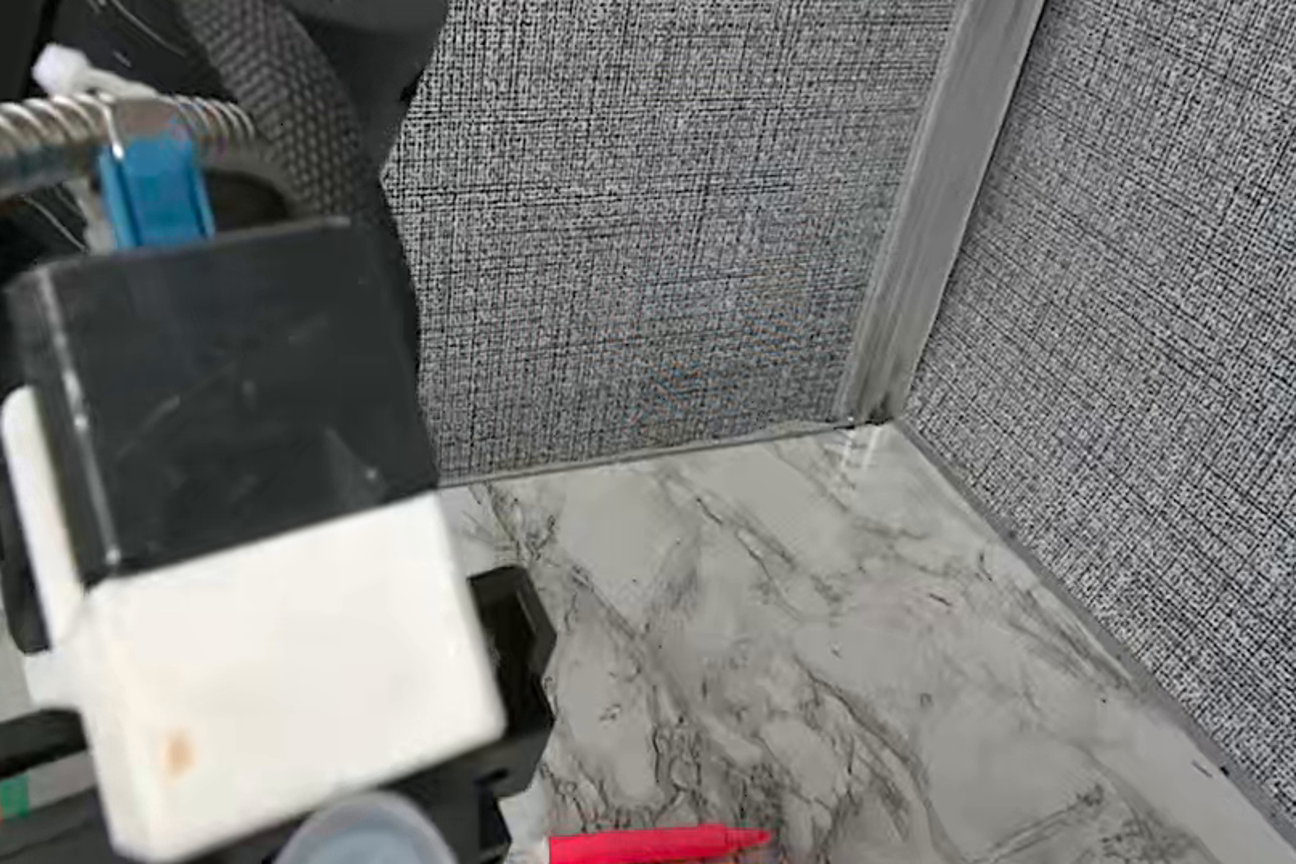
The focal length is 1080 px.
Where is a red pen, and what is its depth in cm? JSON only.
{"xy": [686, 840], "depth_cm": 55.0}
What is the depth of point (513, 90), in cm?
69.7
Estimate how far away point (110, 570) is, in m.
0.079
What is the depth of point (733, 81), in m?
0.747
